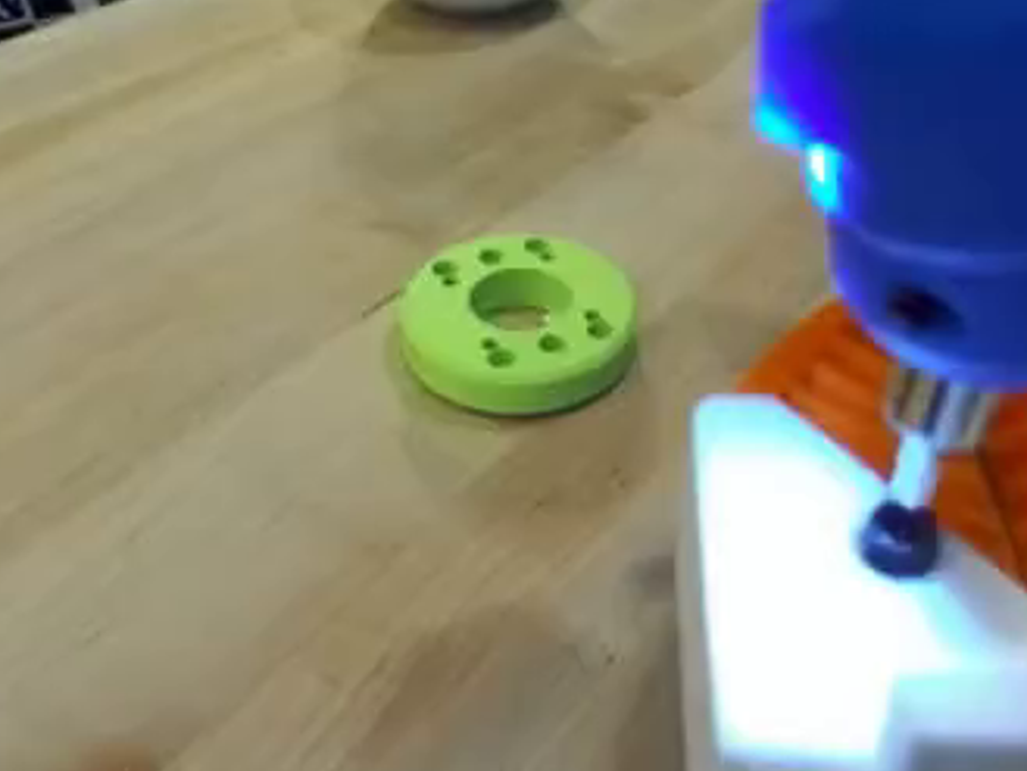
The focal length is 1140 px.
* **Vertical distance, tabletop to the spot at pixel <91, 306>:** 0.000m.
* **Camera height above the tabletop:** 0.286m.
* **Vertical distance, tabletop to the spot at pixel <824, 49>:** 0.247m.
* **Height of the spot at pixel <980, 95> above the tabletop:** 0.248m.
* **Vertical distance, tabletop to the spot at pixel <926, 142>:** 0.242m.
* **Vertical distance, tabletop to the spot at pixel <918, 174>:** 0.239m.
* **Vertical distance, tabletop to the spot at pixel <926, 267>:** 0.230m.
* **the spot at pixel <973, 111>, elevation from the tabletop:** 0.246m.
